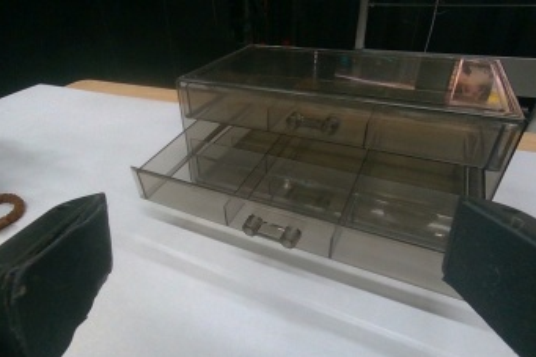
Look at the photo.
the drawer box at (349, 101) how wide Around 9.2 in, I'd say.
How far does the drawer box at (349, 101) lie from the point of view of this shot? It's about 8.8 in away.
